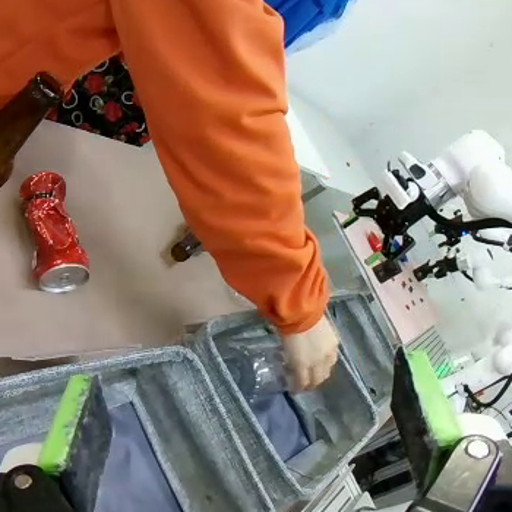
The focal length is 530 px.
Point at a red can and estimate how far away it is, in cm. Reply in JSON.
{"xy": [50, 233], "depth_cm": 50.5}
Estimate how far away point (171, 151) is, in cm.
48.3
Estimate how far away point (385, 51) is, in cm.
290.3
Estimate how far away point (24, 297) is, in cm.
48.6
